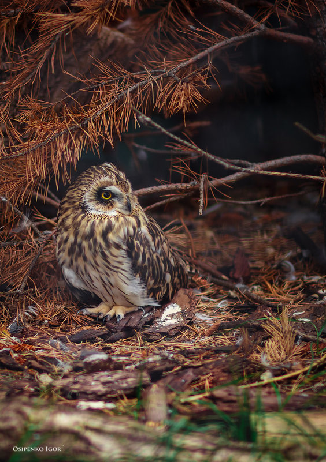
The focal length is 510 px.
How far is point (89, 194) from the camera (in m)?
0.80
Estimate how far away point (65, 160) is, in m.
0.81
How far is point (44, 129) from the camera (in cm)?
78.8
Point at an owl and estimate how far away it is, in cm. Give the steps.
Position in the image: (114, 247)
Endpoints: (79, 176), (144, 305)
Apparent size = sqrt((144 - 79)^2 + (305 - 176)^2) = 144 px
Physical size ≈ 23.4 cm
Depth = focal length * physical size / apparent size = 510 * 23.4 / 144 = 82.9 cm
